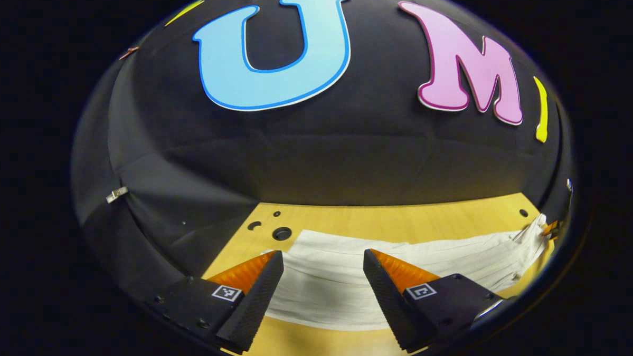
sensor-to-black cloth wall seen at (x=322, y=158) distance: 35.3 centimeters
sensor-to-wooden table seen at (x=386, y=219) distance: 42.7 centimeters
sensor-to-pixel (x=389, y=104) distance: 24.1 centimeters
sensor-to-pixel (x=198, y=225) distance: 49.2 centimeters
sensor-to-pixel (x=345, y=145) distance: 31.8 centimeters
sensor-to-pixel (x=374, y=193) distance: 42.4 centimeters
pixel (x=345, y=93) camera range: 24.2 centimeters
